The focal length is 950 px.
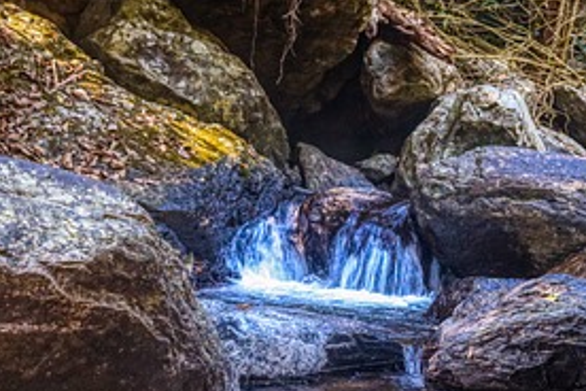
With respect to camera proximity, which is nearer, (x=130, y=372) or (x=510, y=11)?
(x=130, y=372)

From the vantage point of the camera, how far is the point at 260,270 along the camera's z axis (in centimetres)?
746

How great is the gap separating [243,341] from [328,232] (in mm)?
3097

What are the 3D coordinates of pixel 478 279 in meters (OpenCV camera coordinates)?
(1.33, 0.60, 6.67)

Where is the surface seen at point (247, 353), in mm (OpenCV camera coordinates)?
(-221, 780, 4688)

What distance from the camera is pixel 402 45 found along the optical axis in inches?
390

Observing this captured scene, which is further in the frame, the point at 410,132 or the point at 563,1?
the point at 563,1

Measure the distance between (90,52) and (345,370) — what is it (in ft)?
14.1

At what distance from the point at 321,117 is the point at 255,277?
129 inches

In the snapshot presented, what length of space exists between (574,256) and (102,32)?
4316mm

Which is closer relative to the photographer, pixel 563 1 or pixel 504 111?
pixel 504 111

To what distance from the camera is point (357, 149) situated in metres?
10.3

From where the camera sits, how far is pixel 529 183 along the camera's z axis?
674 centimetres

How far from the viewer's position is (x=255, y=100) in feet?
28.0

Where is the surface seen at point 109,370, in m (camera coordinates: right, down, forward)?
(-0.68, 0.66, 3.62)

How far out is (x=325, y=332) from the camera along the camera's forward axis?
5.16 m

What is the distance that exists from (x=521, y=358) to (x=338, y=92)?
604 centimetres

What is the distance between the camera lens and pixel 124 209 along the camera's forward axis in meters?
3.89

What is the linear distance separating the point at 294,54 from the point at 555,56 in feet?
13.3

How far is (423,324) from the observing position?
6185 millimetres

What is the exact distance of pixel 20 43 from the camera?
7315 millimetres

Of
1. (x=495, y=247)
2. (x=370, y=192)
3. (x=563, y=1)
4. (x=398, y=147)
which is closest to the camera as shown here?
(x=495, y=247)

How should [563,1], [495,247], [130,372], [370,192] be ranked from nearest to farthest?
[130,372], [495,247], [370,192], [563,1]
